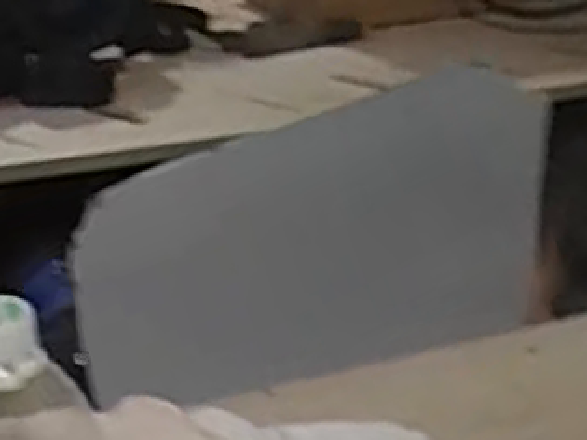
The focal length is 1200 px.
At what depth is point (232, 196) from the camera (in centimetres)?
130.5

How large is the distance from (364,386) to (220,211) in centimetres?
54.2

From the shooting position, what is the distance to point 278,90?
55.22 inches

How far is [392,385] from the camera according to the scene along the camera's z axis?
797mm

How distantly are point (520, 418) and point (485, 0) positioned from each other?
953mm

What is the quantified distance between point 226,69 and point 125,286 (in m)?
0.299

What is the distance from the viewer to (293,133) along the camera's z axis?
1270 mm

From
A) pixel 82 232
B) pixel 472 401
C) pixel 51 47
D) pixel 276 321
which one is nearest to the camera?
pixel 472 401

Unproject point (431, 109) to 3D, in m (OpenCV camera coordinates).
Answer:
(0.150, -0.122, 1.325)

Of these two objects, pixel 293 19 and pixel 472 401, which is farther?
pixel 293 19

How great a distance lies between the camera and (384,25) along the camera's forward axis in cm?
162.3

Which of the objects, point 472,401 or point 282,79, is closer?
point 472,401

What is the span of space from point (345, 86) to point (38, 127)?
367 mm

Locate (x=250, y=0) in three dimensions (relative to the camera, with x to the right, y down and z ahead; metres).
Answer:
(-0.058, -0.299, 1.625)

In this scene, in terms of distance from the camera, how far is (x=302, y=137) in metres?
1.280

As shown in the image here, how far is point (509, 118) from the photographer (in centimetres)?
138.3

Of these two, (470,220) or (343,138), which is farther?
(470,220)

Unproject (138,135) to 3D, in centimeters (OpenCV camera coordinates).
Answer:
(-16.6, -9.1, 128.3)

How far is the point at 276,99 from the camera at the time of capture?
4.489 feet

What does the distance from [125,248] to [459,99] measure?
15.72 inches

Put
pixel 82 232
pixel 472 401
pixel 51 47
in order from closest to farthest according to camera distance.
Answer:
pixel 472 401 → pixel 82 232 → pixel 51 47

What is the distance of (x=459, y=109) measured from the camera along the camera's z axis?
52.69 inches

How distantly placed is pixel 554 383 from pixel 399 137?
57.4cm
